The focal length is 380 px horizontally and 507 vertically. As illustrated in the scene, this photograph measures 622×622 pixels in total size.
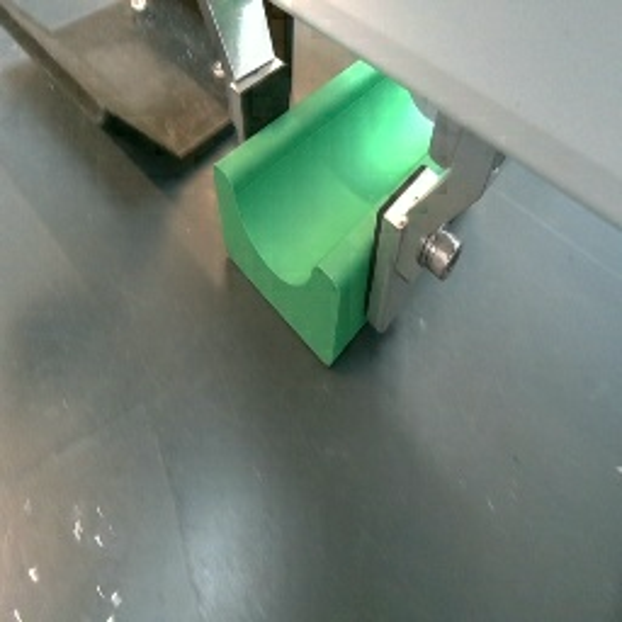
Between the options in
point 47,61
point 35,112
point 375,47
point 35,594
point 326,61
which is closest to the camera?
point 375,47

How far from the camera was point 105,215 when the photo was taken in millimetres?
165

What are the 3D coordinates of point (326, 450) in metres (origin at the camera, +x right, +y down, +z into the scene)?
(0.007, 0.034, 0.124)

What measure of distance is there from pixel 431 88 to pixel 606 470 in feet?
0.380

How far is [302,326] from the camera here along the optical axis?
0.137 m

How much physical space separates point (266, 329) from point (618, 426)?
0.418 ft

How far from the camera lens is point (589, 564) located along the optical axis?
111 mm

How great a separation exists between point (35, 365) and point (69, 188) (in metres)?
0.070

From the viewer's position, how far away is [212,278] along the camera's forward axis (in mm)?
153

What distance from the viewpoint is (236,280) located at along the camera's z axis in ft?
0.500

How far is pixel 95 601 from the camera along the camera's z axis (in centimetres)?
10.3

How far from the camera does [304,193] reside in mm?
153

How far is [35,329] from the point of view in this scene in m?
0.139

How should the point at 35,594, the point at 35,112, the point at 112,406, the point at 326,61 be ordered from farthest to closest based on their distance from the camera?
the point at 326,61 → the point at 35,112 → the point at 112,406 → the point at 35,594

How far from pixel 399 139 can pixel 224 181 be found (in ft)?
0.275

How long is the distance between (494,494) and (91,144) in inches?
8.14

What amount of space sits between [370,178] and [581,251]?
9.9cm

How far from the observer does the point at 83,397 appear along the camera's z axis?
0.128 meters

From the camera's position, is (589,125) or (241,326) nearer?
(589,125)

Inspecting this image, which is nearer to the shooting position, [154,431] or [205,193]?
[154,431]

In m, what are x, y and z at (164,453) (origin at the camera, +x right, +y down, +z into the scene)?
(-0.045, 0.034, 0.121)

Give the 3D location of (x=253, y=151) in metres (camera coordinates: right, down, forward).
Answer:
(-0.019, -0.044, 0.140)

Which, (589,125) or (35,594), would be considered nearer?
(589,125)
